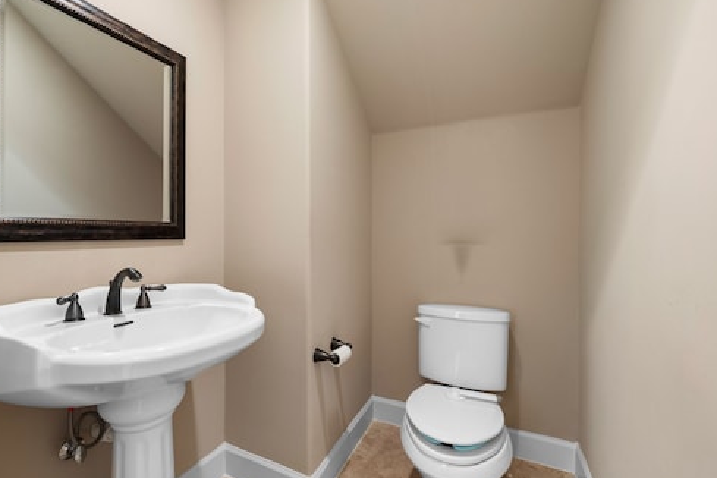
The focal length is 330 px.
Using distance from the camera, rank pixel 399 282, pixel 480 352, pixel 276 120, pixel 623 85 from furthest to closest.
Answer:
pixel 399 282 > pixel 480 352 > pixel 276 120 > pixel 623 85

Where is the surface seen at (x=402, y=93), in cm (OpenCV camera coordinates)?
(21, -74, 171)

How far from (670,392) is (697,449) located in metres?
0.12

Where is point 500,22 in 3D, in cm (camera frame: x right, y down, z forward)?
(56, -87, 139)

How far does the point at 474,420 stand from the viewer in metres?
1.23

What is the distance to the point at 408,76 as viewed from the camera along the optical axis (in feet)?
5.35

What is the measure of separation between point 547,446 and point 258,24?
90.7 inches

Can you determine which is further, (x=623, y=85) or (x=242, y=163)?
(x=242, y=163)

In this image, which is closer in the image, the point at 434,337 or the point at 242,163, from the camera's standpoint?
the point at 242,163

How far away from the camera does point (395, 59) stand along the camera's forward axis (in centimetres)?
157

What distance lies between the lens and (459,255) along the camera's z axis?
179 centimetres

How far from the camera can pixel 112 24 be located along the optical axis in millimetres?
1006

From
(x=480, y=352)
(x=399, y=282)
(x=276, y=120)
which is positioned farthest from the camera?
(x=399, y=282)

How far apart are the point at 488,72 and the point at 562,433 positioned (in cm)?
171

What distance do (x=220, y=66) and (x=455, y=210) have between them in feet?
4.35

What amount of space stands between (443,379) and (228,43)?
1.81 meters

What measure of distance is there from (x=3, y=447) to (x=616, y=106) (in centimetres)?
201

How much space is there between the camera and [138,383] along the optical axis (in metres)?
0.62

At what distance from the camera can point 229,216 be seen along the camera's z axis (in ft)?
4.57

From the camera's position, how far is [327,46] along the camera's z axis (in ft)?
4.59

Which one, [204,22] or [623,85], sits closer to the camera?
[623,85]

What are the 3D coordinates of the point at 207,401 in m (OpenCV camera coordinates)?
(-0.65, 0.69, 1.33)

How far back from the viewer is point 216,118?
1.37 meters
